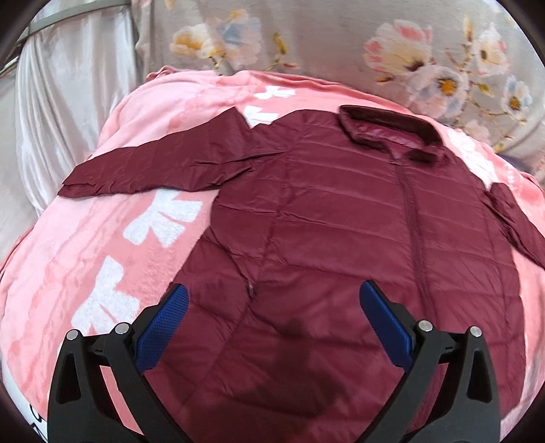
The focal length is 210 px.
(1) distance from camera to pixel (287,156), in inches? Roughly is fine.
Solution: I'd say 12 inches.
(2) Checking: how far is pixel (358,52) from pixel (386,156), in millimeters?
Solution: About 297 millimeters, straight-line.
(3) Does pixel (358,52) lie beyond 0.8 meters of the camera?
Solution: nope
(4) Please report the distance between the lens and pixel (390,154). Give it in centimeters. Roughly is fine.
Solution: 32 centimeters or so.
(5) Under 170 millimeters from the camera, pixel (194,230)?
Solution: nope
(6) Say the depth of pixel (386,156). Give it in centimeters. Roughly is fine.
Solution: Its depth is about 32 centimeters.
